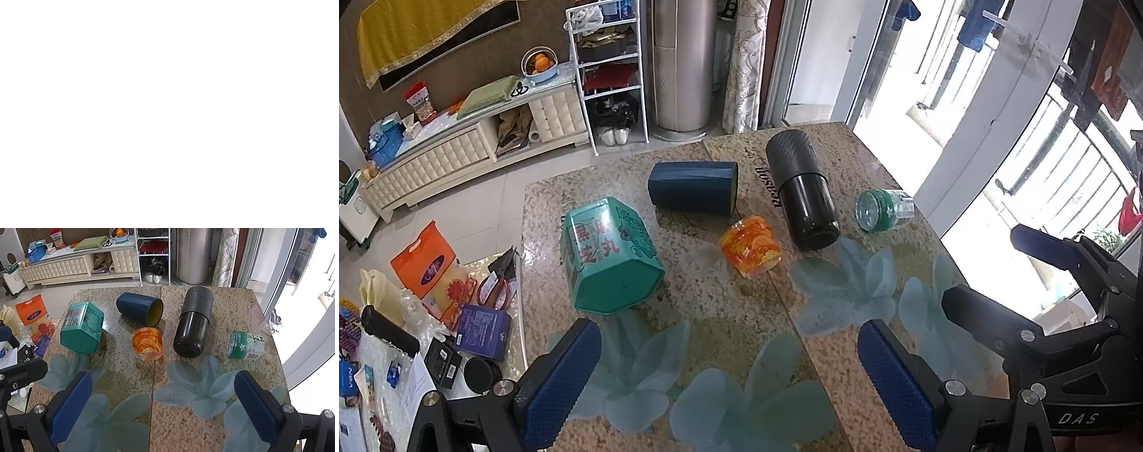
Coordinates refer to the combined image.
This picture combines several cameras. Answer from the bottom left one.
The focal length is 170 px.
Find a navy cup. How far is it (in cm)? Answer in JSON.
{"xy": [139, 307], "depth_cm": 41.3}
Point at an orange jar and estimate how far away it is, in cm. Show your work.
Position in the image: (147, 343)
Edges: (145, 327), (148, 361)
Apparent size = sqrt((148 - 145)^2 + (361 - 327)^2) = 34 px
Real size: about 7.7 cm
Distance from the camera = focal length * real size / apparent size = 170 * 7.7 / 34 = 38.5 cm
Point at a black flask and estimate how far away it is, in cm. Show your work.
Position in the image: (192, 323)
Edges: (178, 318), (209, 325)
Apparent size = sqrt((209 - 178)^2 + (325 - 318)^2) = 32 px
Real size: about 7.3 cm
Distance from the camera = focal length * real size / apparent size = 170 * 7.3 / 32 = 38.8 cm
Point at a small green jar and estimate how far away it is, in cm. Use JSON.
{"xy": [244, 344], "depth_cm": 33.6}
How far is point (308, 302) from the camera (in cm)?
137.4
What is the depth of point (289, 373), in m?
0.776
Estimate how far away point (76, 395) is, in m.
0.087
